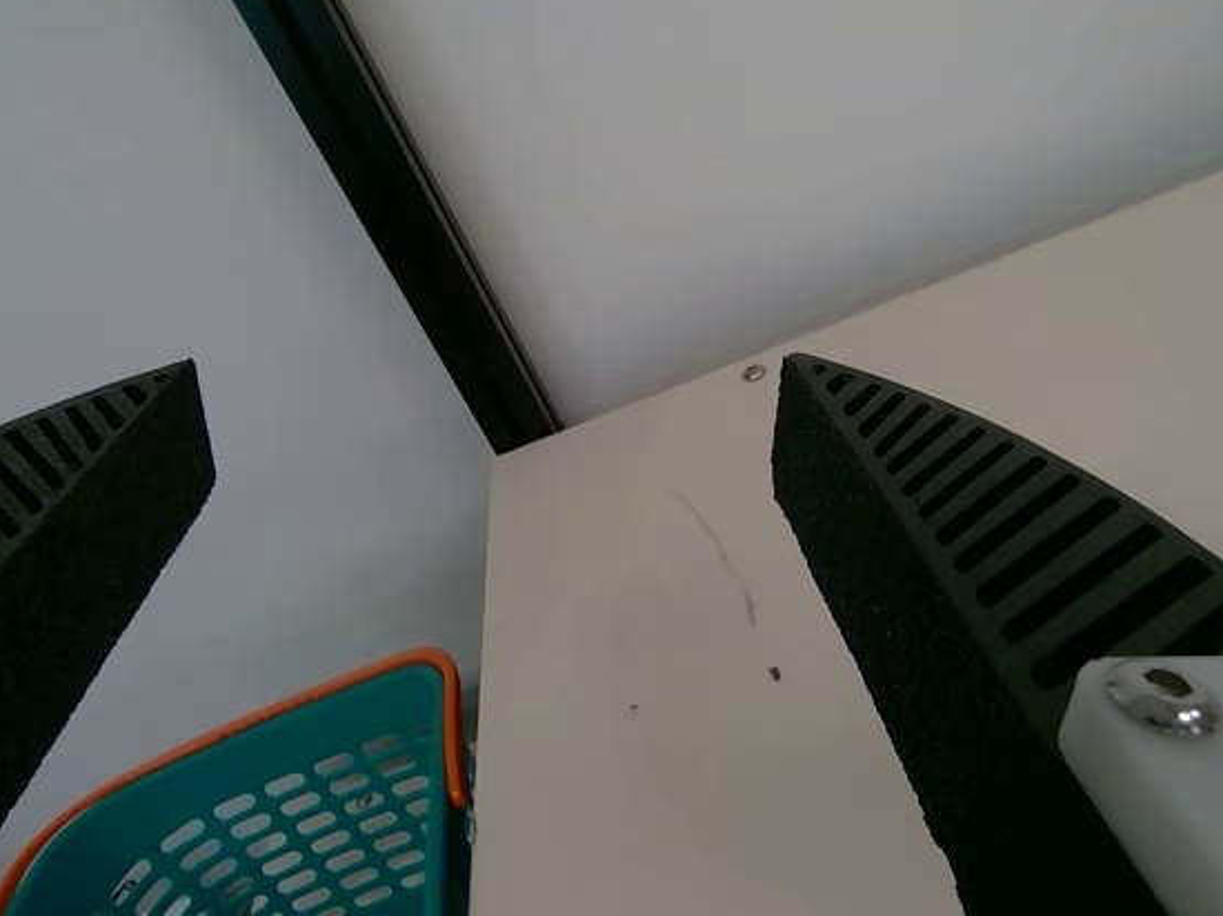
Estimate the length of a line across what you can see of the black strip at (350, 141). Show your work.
Physical size ~ 4.5 cm
Opposite edges: (325, 156), (396, 115)
Apparent size = sqrt((396 - 325)**2 + (156 - 115)**2) = 82 px
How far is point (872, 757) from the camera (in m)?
0.295
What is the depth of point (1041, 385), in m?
0.406
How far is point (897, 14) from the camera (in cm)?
48.0
